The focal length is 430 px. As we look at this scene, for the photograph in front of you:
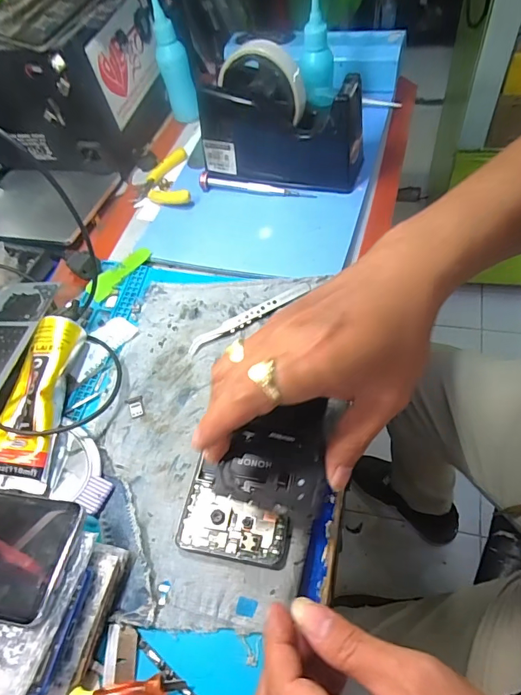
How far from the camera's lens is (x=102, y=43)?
46.5 centimetres

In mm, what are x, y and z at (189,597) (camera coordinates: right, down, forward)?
(-46, 163, 259)

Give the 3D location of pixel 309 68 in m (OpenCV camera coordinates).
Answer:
(0.048, -0.265, 0.454)

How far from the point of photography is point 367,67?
0.536 metres

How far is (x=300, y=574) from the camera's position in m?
0.258

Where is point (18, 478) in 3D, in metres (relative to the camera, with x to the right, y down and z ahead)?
(-0.176, 0.097, 0.303)

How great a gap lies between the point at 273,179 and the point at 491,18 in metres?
0.769

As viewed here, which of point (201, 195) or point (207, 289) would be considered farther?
point (201, 195)

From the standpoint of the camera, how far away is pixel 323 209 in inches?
18.00

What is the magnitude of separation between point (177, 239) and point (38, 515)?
295 millimetres

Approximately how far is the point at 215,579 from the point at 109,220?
1.308ft

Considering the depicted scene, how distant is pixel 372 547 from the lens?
96.7 cm

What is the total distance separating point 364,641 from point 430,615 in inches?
13.63

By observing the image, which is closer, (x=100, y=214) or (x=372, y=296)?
(x=372, y=296)

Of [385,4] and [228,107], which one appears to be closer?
[228,107]

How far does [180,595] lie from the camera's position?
0.854ft

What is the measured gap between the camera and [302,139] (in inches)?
17.23

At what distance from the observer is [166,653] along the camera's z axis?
0.792ft

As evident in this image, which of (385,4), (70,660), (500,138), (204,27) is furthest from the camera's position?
(385,4)

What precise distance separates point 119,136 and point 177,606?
18.89 inches

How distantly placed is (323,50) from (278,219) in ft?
0.546

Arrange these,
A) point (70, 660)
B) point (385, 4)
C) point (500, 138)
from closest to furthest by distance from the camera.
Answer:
point (70, 660) → point (500, 138) → point (385, 4)

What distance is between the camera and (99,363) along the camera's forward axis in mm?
375
